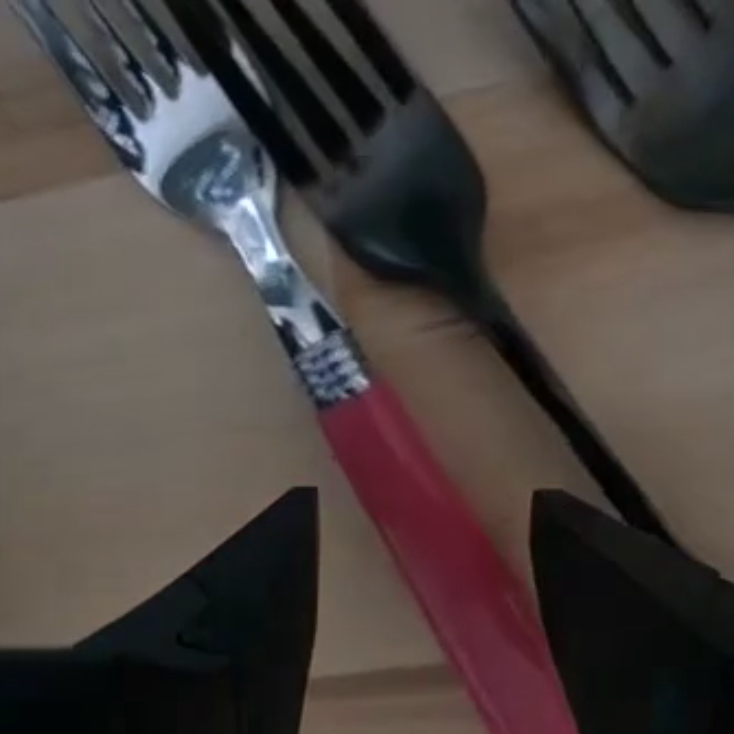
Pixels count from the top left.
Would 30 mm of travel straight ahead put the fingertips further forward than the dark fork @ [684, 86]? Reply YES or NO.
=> YES
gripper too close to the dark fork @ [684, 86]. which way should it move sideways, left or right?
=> left
